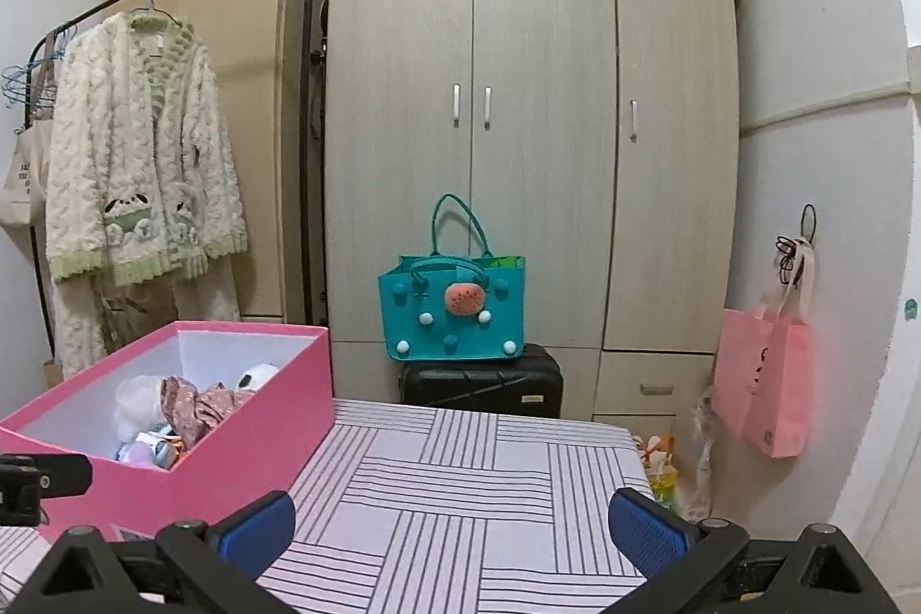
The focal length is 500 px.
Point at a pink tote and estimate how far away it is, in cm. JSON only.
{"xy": [765, 368], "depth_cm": 84.2}
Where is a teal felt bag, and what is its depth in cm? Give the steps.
Position in the image: (447, 308)
Edges: (379, 277), (524, 277)
Size in pixels = 524 − 379 = 145 px
Actual size ≈ 29.0 cm
Depth = focal length × actual size ÷ size in pixels = 500 × 29.0 ÷ 145 = 100.0 cm
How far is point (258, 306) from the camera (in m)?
1.319
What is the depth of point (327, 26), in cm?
94.1
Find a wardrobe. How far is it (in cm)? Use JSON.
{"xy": [551, 73], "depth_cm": 96.9}
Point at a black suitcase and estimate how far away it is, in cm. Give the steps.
Position in the image: (529, 383)
Edges: (402, 369), (563, 382)
Size in pixels = √((563 − 402)² + (382 − 369)²) = 162 px
Actual size ≈ 33.9 cm
Depth = focal length × actual size ÷ size in pixels = 500 × 33.9 ÷ 162 = 104.6 cm
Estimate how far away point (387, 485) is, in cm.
42.9
